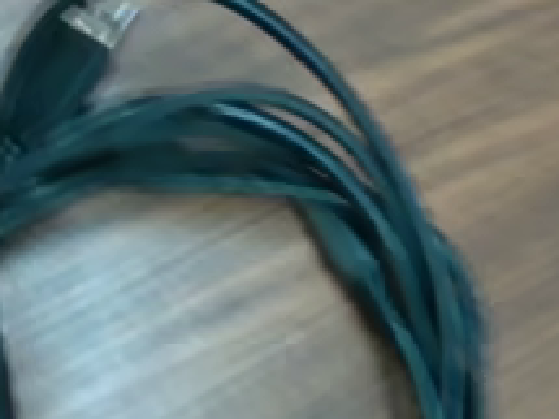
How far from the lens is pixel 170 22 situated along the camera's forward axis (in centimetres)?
21.3

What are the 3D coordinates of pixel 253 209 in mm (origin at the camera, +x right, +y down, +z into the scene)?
(-6, 0, 213)

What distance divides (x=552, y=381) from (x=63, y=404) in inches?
5.37

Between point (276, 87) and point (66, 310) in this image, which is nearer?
point (66, 310)

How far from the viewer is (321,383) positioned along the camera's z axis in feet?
0.690

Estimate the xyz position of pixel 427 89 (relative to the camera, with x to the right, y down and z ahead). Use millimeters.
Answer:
(41, -32, 238)

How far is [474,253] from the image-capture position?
0.234 m

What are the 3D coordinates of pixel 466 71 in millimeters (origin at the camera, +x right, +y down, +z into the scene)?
(53, -38, 243)

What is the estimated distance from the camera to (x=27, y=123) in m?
0.188

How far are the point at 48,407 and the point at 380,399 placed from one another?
0.275 ft

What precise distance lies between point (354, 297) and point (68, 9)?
0.098 metres

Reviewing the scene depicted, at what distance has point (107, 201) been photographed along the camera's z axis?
0.199 m

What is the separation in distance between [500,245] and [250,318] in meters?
0.078

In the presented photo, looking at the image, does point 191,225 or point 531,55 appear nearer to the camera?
point 191,225

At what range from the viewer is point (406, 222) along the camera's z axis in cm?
20.9

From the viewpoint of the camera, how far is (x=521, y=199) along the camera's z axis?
243 millimetres

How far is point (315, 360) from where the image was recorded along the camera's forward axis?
8.30 inches

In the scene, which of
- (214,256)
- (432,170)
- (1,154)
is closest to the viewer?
(1,154)

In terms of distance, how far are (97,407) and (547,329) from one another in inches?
5.07

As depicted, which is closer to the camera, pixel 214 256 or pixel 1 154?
pixel 1 154

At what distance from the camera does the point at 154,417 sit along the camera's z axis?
19.4cm

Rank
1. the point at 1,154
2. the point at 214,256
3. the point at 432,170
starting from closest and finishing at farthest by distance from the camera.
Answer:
the point at 1,154 → the point at 214,256 → the point at 432,170
